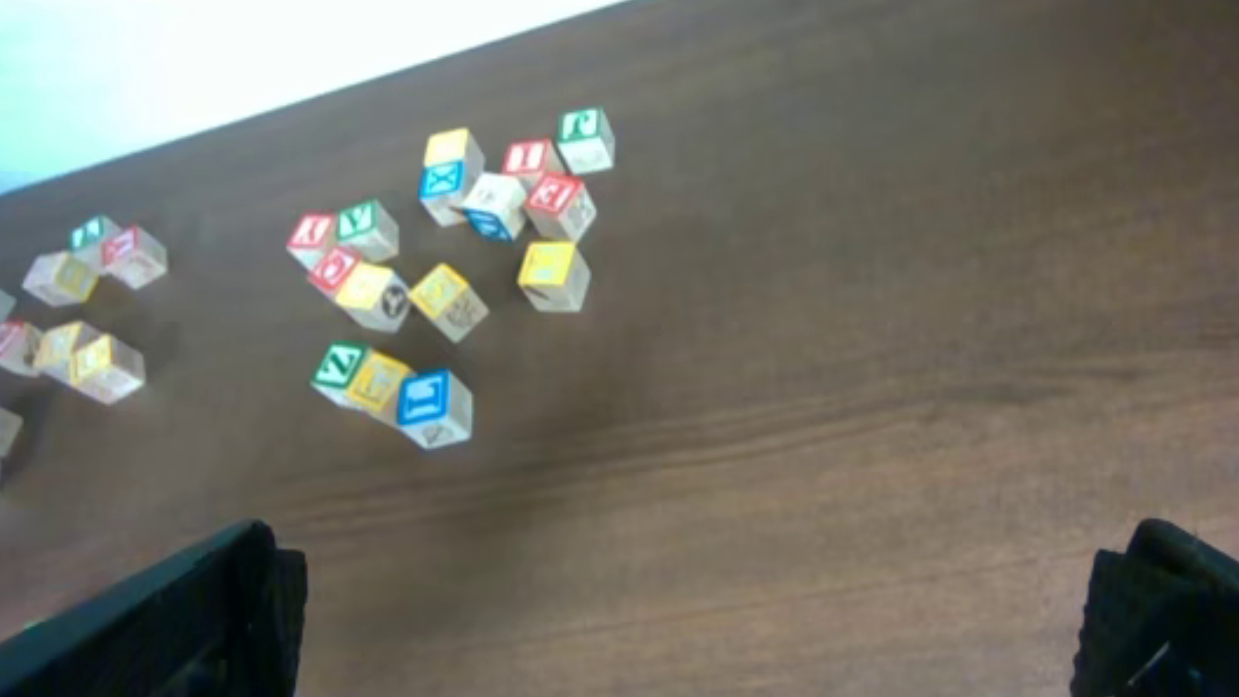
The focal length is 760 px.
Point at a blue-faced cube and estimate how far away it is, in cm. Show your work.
Pixel: (435, 414)
Edge pixels: (435, 371), (435, 447)
Size in the image = 447 - 371 = 76 px
Physical size ≈ 4.2 cm
Distance from the camera = focal length · physical size / size in the image = 760 · 4.2 / 76 = 42.0 cm
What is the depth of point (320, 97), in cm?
67.8
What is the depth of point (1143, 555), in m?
0.087
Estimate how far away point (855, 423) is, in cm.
38.1
